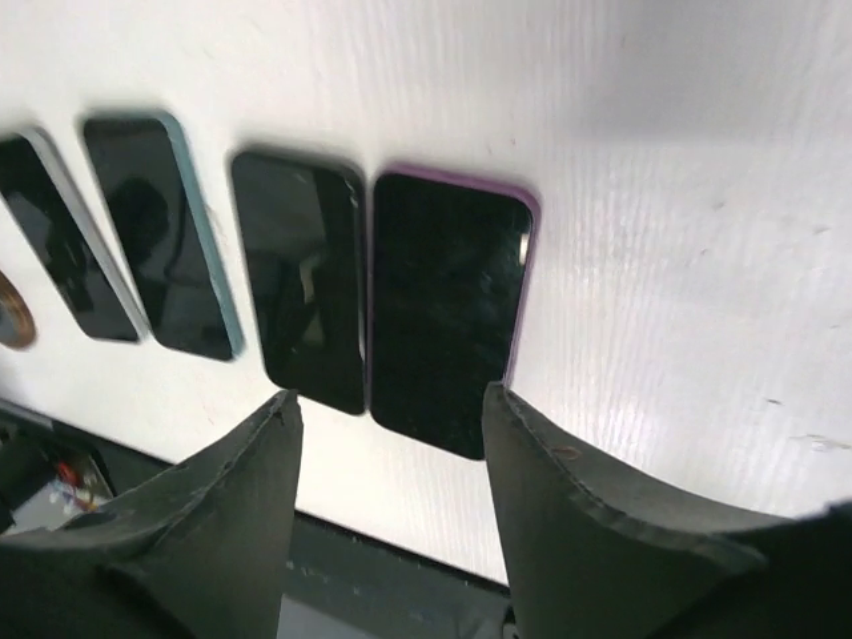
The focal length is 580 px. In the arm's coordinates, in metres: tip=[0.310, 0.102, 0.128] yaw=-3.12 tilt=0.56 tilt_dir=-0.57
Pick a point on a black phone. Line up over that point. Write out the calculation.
Black phone: at (301, 273)
Going straight down, the gripper lands at: (516, 239)
Gap right in the picture ≈ -0.107 m
Gap up in the picture ≈ -0.040 m
Picture right, in the arm's axes = (cos(yaw), sin(yaw)) = (cos(-3.12), sin(-3.12)) = (-1.000, -0.022)
Picture up, in the arm's axes = (-sin(yaw), cos(yaw)) = (0.022, -1.000)
Move = gap right × picture right + gap up × picture up = -0.107 × (-1.000, -0.022) + (-0.040) × (0.022, -1.000) = (0.106, 0.042) m
Target = tip + move = (0.310, 0.102) + (0.106, 0.042) = (0.416, 0.144) m
Length of the move = √(0.106² + 0.042²) = 0.114 m
Lined up before moving (within 0.02 m)? 0.114 ≥ 0.02, so no
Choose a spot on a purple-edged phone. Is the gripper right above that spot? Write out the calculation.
Purple-edged phone: at (447, 306)
Going straight down, the gripper lands at: (516, 239)
Gap right in the picture ≈ -0.028 m
Gap up in the picture ≈ -0.038 m
Picture right, in the arm's axes = (cos(yaw), sin(yaw)) = (cos(-3.12), sin(-3.12)) = (-1.000, -0.022)
Picture up, in the arm's axes = (-sin(yaw), cos(yaw)) = (0.022, -1.000)
Move = gap right × picture right + gap up × picture up = -0.028 × (-1.000, -0.022) + (-0.038) × (0.022, -1.000) = (0.027, 0.039) m
Target = tip + move = (0.310, 0.102) + (0.027, 0.039) = (0.337, 0.141) m
Length of the move = √(0.027² + 0.039²) = 0.047 m
Lined up (within 0.02 m)? 0.047 ≥ 0.02, so no
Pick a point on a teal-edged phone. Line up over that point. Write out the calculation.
Teal-edged phone: at (159, 226)
Going straight down, the gripper lands at: (516, 239)
Gap right in the picture ≈ -0.202 m
Gap up in the picture ≈ -0.032 m (measured parallel to the ground, though from here the point appears above the landing spot)
Picture right, in the arm's axes = (cos(yaw), sin(yaw)) = (cos(-3.12), sin(-3.12)) = (-1.000, -0.022)
Picture up, in the arm's axes = (-sin(yaw), cos(yaw)) = (0.022, -1.000)
Move = gap right × picture right + gap up × picture up = -0.202 × (-1.000, -0.022) + (-0.032) × (0.022, -1.000) = (0.201, 0.036) m
Target = tip + move = (0.310, 0.102) + (0.201, 0.036) = (0.511, 0.138) m
Length of the move = √(0.201² + 0.036²) = 0.204 m
Lined up before moving (within 0.02 m)? 0.204 ≥ 0.02, so no
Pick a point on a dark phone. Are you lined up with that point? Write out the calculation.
Dark phone: at (59, 233)
Going straight down, the gripper lands at: (516, 239)
Gap right in the picture ≈ -0.297 m
Gap up in the picture ≈ -0.054 m
Picture right, in the arm's axes = (cos(yaw), sin(yaw)) = (cos(-3.12), sin(-3.12)) = (-1.000, -0.022)
Picture up, in the arm's axes = (-sin(yaw), cos(yaw)) = (0.022, -1.000)
Move = gap right × picture right + gap up × picture up = -0.297 × (-1.000, -0.022) + (-0.054) × (0.022, -1.000) = (0.296, 0.061) m
Target = tip + move = (0.310, 0.102) + (0.296, 0.061) = (0.606, 0.163) m
Length of the move = √(0.296² + 0.061²) = 0.302 m
Lined up (within 0.02 m)? 0.302 ≥ 0.02, so no
